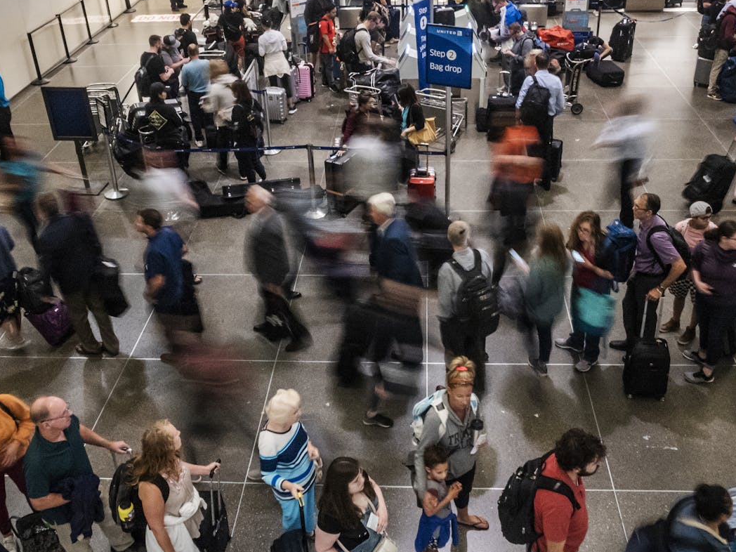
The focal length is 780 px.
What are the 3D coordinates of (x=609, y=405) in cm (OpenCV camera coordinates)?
(203, 109, 643)

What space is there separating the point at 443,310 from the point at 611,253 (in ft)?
4.78

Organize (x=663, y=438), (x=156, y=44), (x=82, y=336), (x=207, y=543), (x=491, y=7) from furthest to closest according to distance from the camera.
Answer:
1. (x=491, y=7)
2. (x=156, y=44)
3. (x=82, y=336)
4. (x=663, y=438)
5. (x=207, y=543)

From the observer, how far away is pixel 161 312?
6.68 metres

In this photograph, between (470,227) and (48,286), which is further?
(470,227)

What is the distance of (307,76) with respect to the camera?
44.2 ft

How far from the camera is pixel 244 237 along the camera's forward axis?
933 cm

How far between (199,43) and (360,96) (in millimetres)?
7510

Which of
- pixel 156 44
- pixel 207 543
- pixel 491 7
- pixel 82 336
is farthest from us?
pixel 491 7

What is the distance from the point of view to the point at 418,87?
12.4 metres

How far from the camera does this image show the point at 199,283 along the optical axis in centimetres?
839

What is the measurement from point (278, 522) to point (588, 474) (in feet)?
8.29

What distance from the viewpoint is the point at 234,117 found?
10.0 metres

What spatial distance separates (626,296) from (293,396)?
138 inches

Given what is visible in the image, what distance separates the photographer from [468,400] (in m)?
4.64

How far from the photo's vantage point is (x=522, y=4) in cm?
1702

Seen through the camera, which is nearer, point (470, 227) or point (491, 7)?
point (470, 227)

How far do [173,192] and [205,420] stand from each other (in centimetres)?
370

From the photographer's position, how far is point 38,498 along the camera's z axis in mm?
4668

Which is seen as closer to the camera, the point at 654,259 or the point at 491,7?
the point at 654,259

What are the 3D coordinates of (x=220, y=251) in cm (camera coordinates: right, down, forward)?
(-166, -27, 901)

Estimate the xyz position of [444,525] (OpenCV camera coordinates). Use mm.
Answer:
(475, 1554, 4845)

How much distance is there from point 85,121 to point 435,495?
23.6ft
